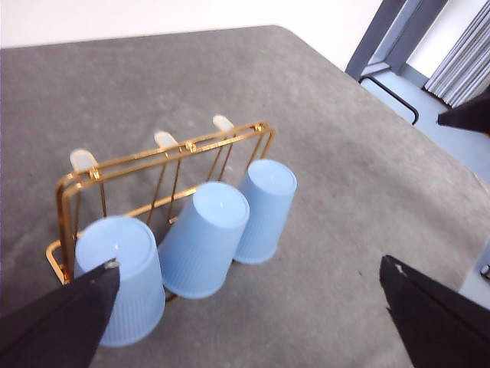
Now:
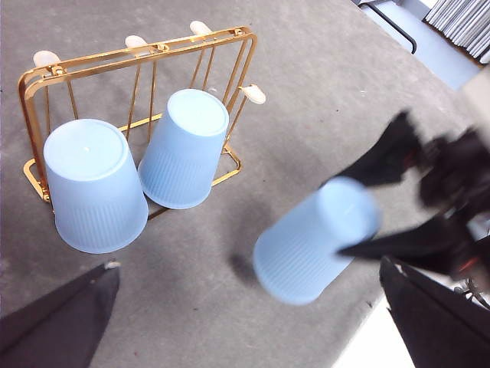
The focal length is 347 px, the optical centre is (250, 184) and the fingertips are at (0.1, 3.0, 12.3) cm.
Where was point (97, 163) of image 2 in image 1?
[126, 261]
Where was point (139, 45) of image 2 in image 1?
[170, 145]
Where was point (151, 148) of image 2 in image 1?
[174, 236]
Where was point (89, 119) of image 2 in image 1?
[120, 216]
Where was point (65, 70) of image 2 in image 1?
[101, 173]
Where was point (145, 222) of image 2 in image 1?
[162, 312]
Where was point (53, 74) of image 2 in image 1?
[90, 178]
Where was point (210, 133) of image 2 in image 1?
[232, 225]
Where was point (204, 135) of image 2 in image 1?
[226, 227]
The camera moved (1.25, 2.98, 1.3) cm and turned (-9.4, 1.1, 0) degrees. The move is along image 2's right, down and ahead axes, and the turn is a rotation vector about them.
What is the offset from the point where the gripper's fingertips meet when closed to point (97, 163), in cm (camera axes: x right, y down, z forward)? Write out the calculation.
Match in image 1: (126, 261)
Lens distortion: small
Without the rotation = (126, 261) rotated by (9.4, -1.1, 0) degrees = (121, 203)
Parallax in y = 203 - 163 = 40 px
Pixels from centre = 203 - 184 = 19 px
Depth = (focal length · move down - pixels from centre · move ahead) / parallax = (347 · 2.98 - 19 · 1.3) / 40 = (1034.06 - 24.7) / 40 = 1009.36 / 40 = 25.2 cm
Right of the camera = (x - centre x) · depth / focal length = (97 - 250) · 25.2 / 347 = -11.1 cm
Down from the camera = (y - centre y) · depth / focal length = (163 - 184) · 25.2 / 347 = -1.5 cm
From the fingertips = (right, down, depth) - fingertips = (-11.1, -1.5, 25.2) - (0.1, 3.0, 12.3) = (-11.2, -4.5, 12.9) cm
Would closing now pinch that exact spot? no
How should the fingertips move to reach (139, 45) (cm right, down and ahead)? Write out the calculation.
Match in image 1: (170, 145)
Lens distortion: small
Without the rotation = (170, 145) rotated by (9.4, -1.1, 0) degrees = (160, 85)
Parallax in y = 85 - 45 = 40 px
Pixels from centre = 85 - 184 = -99 px
Depth = (focal length · move down - pixels from centre · move ahead) / parallax = (347 · 2.98 - (-99) · 1.3) / 40 = (1034.06 - (-128.7)) / 40 = 1162.76 / 40 = 29.1 cm
Right of the camera = (x - centre x) · depth / focal length = (139 - 250) · 29.1 / 347 = -9.3 cm
Down from the camera = (y - centre y) · depth / focal length = (45 - 184) · 29.1 / 347 = -11.7 cm
From the fingertips = (right, down, depth) - fingertips = (-9.3, -11.7, 29.1) - (0.1, 3.0, 12.3) = (-9.4, -14.7, 16.8) cm
Would closing now pinch that exact spot? no
